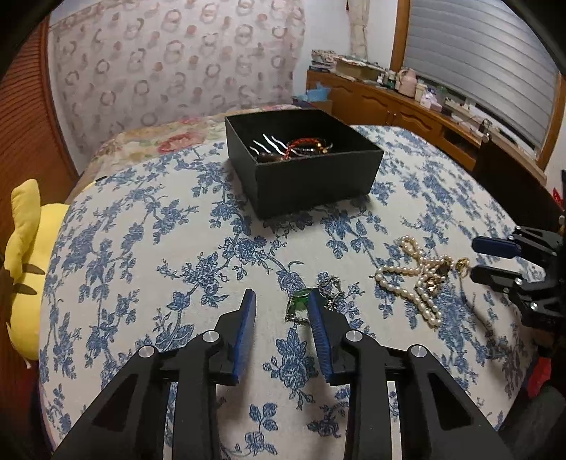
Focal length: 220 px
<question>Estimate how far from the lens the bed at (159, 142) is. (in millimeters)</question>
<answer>~940 millimeters.</answer>
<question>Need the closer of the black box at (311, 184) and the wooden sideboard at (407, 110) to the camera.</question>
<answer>The black box.</answer>
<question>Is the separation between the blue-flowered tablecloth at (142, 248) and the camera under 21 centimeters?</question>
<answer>Yes.</answer>
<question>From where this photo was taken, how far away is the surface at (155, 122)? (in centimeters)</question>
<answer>~149.1 centimeters.</answer>
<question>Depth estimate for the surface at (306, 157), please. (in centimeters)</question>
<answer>~15.5 centimeters.</answer>
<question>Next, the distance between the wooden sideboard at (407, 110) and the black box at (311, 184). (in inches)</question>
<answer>~57.3 inches.</answer>
